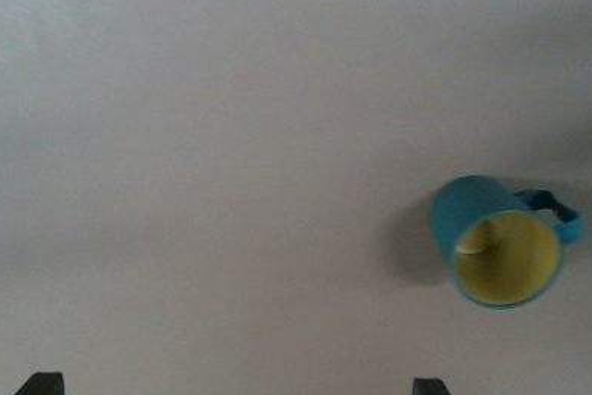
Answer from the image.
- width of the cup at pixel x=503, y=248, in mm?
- Around 114 mm, I'd say.
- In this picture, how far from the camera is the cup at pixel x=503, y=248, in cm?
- I'd estimate 50.4 cm.
